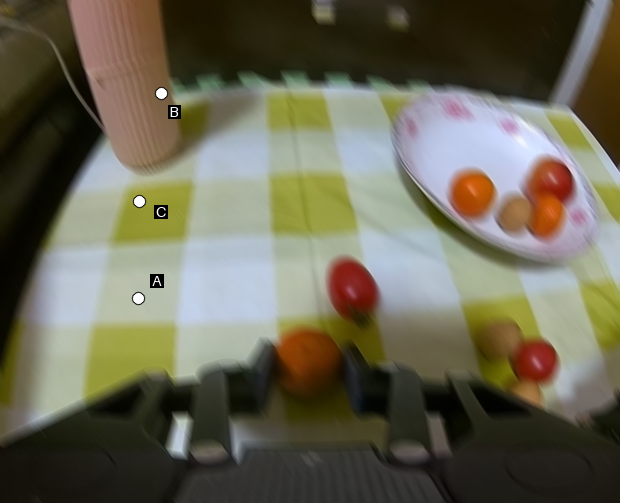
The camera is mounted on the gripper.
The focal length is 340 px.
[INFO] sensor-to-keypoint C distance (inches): 9
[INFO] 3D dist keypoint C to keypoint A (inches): 3
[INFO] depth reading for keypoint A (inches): 7
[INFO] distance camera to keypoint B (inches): 8
